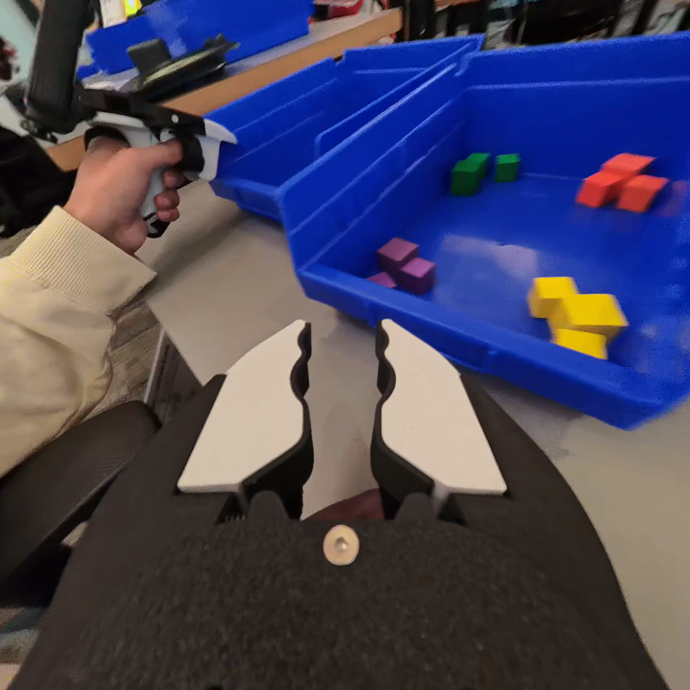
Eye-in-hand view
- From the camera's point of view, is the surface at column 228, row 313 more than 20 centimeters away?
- Yes.
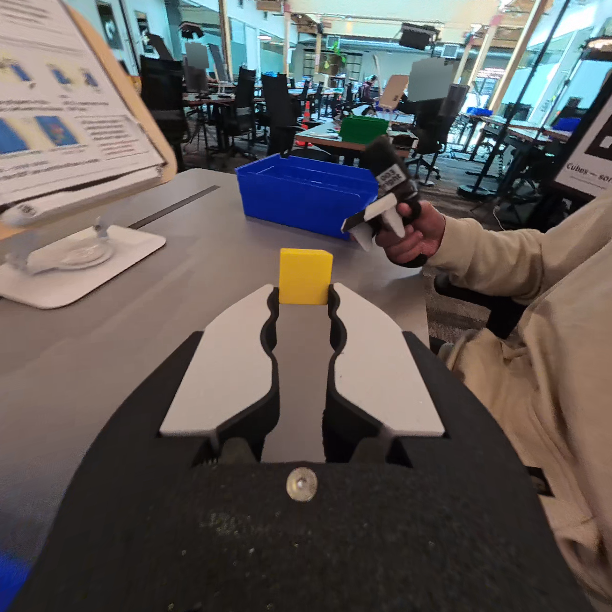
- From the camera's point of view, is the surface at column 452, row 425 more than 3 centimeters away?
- Yes.
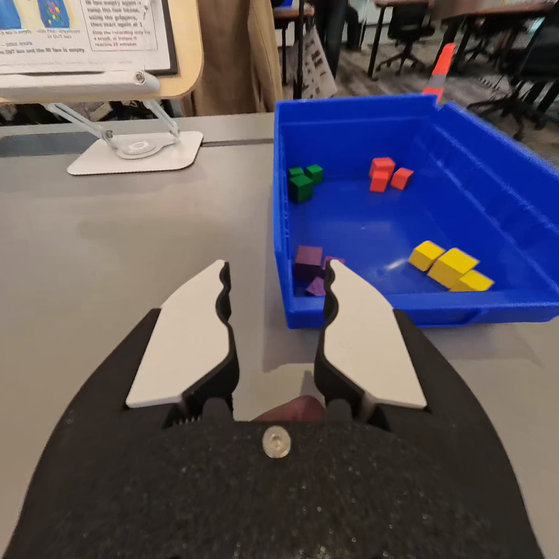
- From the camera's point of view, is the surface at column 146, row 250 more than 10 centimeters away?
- Yes.
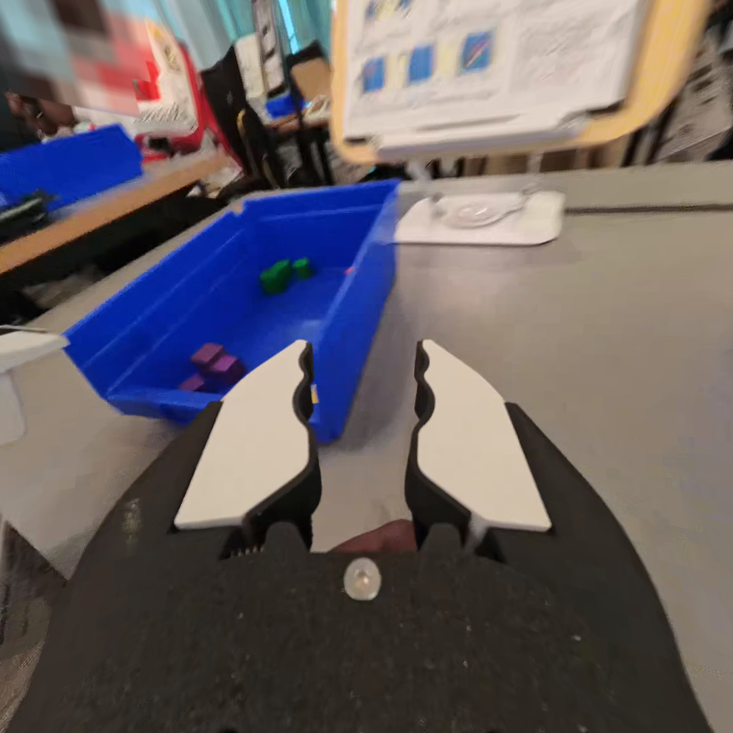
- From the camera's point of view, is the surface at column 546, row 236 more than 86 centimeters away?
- No.
